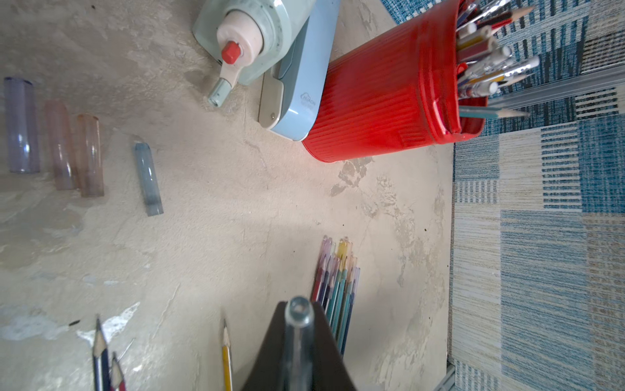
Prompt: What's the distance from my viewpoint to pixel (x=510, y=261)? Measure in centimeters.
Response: About 56.3cm

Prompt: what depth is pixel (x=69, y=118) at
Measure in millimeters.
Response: About 128mm

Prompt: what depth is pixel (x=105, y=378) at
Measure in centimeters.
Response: About 13.5cm

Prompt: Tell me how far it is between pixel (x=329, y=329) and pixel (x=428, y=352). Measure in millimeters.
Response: About 571mm

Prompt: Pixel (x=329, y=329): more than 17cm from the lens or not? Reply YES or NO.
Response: NO

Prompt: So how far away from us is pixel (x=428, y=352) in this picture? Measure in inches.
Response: About 19.1in

